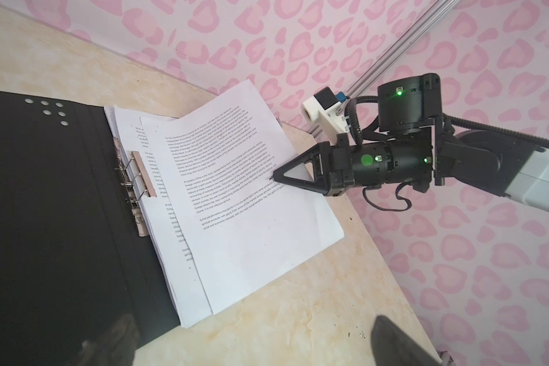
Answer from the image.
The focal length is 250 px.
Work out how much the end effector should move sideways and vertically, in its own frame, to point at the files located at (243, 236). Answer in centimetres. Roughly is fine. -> 1 left / 14 down
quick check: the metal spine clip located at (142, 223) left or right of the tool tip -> left
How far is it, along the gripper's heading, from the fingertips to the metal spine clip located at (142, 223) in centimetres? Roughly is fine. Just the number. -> 19
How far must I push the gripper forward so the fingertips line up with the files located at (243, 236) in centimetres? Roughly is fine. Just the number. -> 24
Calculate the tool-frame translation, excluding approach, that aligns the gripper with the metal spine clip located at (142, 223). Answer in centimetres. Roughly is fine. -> 13 left / 8 down
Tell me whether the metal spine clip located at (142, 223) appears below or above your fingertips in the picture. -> above
